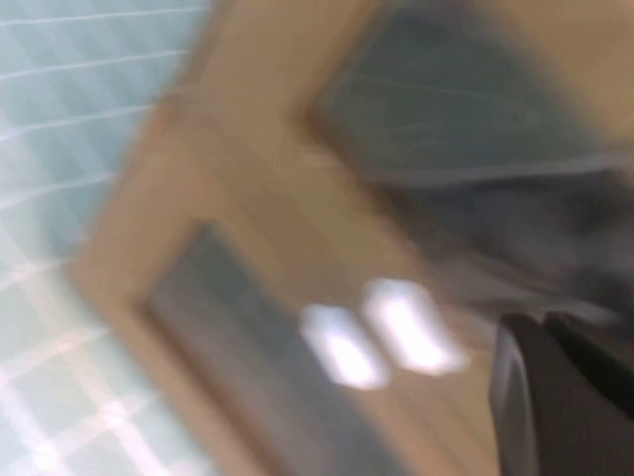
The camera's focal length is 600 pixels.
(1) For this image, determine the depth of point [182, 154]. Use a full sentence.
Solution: The distance between the lens and point [182, 154] is 272 mm.
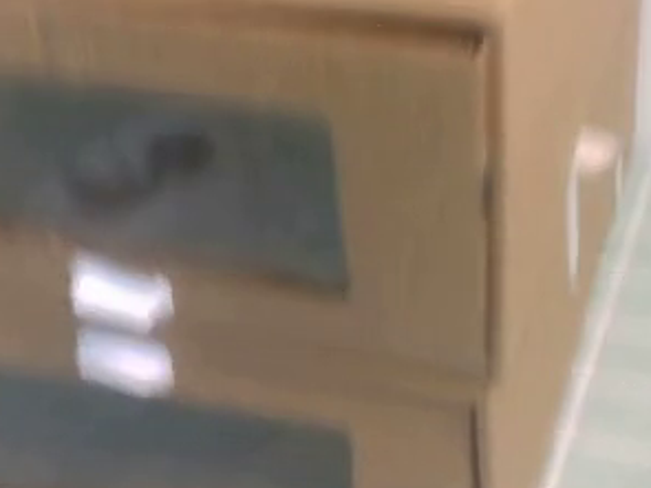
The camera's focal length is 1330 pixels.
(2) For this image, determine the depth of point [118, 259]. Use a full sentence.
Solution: The distance between the lens and point [118, 259] is 487 mm.
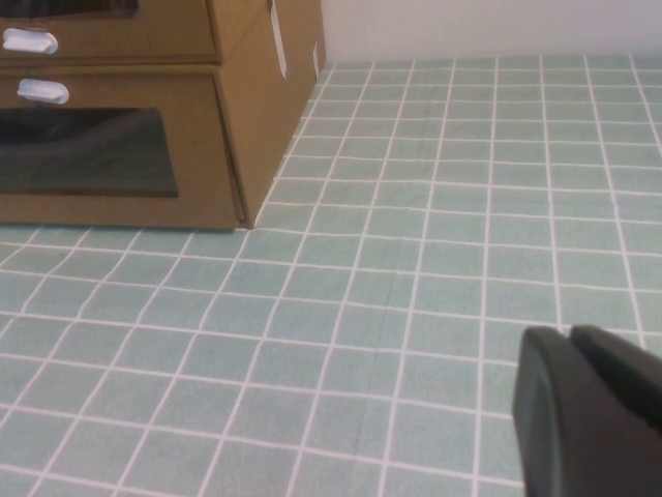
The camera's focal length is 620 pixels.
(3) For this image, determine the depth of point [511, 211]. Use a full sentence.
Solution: The distance between the lens and point [511, 211] is 520 mm.
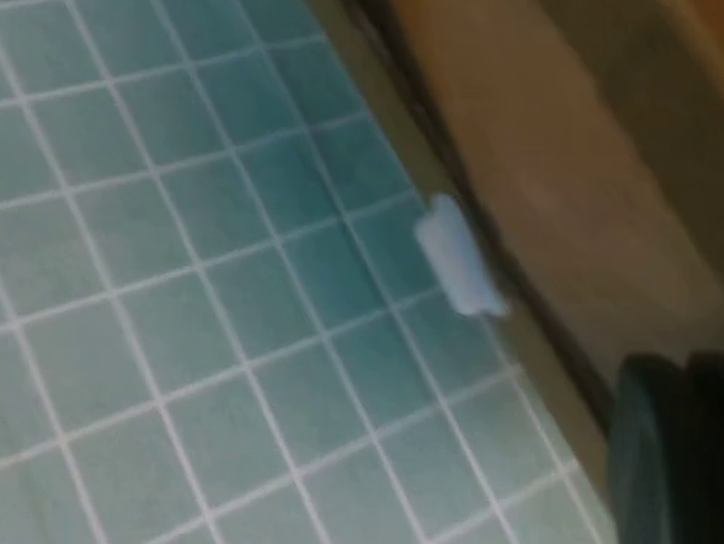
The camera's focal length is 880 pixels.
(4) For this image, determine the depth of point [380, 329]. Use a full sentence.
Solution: The distance between the lens and point [380, 329] is 423 mm.
